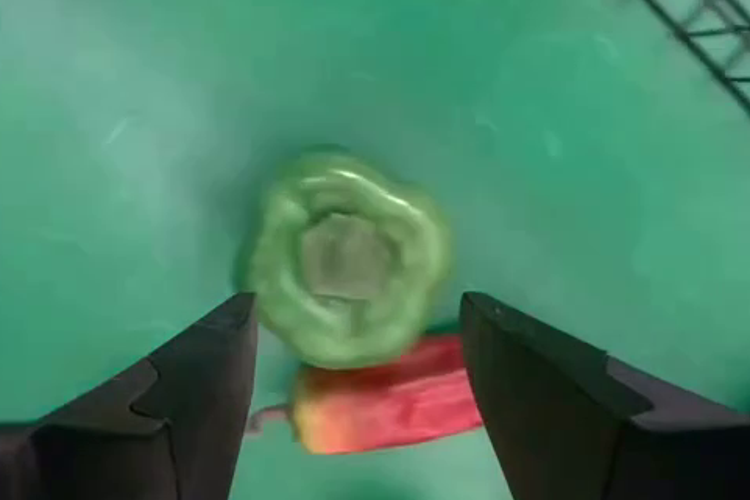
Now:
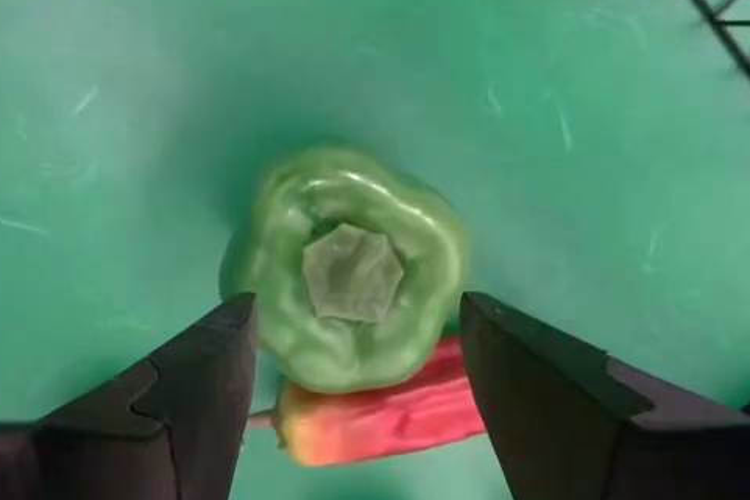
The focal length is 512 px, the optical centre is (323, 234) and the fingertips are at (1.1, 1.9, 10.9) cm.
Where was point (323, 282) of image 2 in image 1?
[318, 264]
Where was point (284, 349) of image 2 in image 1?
[285, 325]
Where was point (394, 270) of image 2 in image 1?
[381, 252]
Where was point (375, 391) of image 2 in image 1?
[378, 381]
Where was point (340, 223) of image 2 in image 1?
[333, 213]
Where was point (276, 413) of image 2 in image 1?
[290, 405]
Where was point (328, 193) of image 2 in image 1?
[321, 188]
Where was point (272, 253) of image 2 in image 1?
[273, 239]
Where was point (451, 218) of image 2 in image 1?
[436, 210]
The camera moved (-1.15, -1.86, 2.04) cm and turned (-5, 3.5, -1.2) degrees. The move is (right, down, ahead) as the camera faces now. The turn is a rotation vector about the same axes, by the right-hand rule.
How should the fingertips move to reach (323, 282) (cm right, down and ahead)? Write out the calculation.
Same point in image 1: (318, 264)
Lens distortion: small
With the camera's turn undone = (318, 264) rotated by (5, -3.5, 1.2) degrees = (287, 219)
Shift in y = 219 - 282 = -63 px
Pixels from centre = 219 - 234 = -15 px
Depth = (focal length * move down - pixels from centre * move ahead) / shift = (512 * (-1.86) - (-15) * 2.04) / (-63) = (-952.32 - (-30.6)) / (-63) = -921.72 / (-63) = 14.6 cm
Right of the camera = (x - centre x) * depth / focal length = (323 - 323) * 14.6 / 512 = 0.0 cm
Down from the camera = (y - centre y) * depth / focal length = (282 - 234) * 14.6 / 512 = 1.4 cm
Offset = (right, down, depth) - fingertips = (0.0, 1.4, 14.6) - (1.1, 1.9, 10.9) = (-1.1, -0.5, 3.7) cm
Between the fingers? no
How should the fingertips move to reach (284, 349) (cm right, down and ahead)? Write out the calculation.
Same point in image 1: (285, 325)
Lens distortion: small
With the camera's turn undone = (285, 325) rotated by (5, -3.5, 1.2) degrees = (253, 279)
Shift in y = 279 - 349 = -70 px
Pixels from centre = 279 - 234 = 45 px
Depth = (focal length * move down - pixels from centre * move ahead) / shift = (512 * (-1.86) - 45 * 2.04) / (-70) = (-952.32 - 91.8) / (-70) = -1044.12 / (-70) = 14.9 cm
Right of the camera = (x - centre x) * depth / focal length = (284 - 323) * 14.9 / 512 = -1.1 cm
Down from the camera = (y - centre y) * depth / focal length = (349 - 234) * 14.9 / 512 = 3.3 cm
Offset = (right, down, depth) - fingertips = (-1.1, 3.3, 14.9) - (1.1, 1.9, 10.9) = (-2.2, 1.4, 4.0) cm
Between the fingers? no
